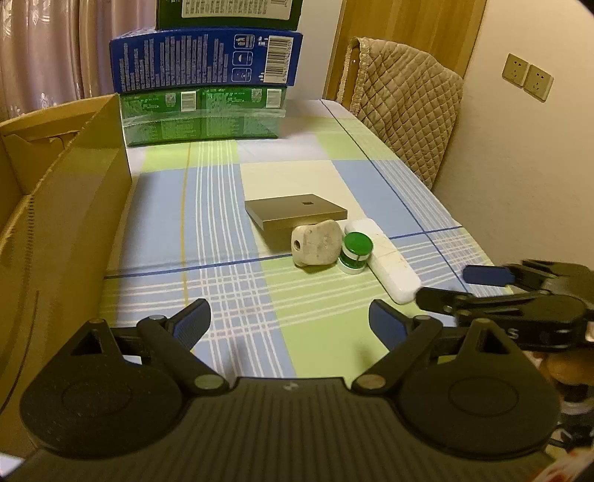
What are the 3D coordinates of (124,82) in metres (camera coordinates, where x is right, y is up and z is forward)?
(-0.238, 0.219, 0.301)

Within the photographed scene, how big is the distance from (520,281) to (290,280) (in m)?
0.216

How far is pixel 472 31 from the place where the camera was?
545mm

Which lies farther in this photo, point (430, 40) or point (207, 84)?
point (430, 40)

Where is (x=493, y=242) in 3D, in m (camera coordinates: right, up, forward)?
(0.654, -0.025, 0.718)

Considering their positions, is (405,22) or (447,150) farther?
(447,150)

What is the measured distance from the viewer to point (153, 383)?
54 millimetres

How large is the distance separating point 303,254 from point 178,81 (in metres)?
0.304

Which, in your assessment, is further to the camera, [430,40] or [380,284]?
[430,40]

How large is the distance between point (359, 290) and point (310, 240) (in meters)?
0.070

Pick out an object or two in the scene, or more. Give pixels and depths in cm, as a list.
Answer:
- open cardboard box (55, 208): 13.7 cm
- green-capped small jar (355, 251): 25.8 cm
- flat grey metal block (297, 213): 27.1 cm
- long white bar (385, 260): 27.5 cm
- quilted cover (408, 111): 65.0 cm

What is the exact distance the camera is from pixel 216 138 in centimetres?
42.6

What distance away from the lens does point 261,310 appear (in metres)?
0.234

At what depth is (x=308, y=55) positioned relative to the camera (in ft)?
2.080

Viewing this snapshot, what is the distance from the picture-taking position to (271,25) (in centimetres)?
30.7

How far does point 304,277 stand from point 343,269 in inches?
1.63

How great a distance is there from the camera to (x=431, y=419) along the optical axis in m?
0.043

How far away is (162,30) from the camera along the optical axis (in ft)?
0.877
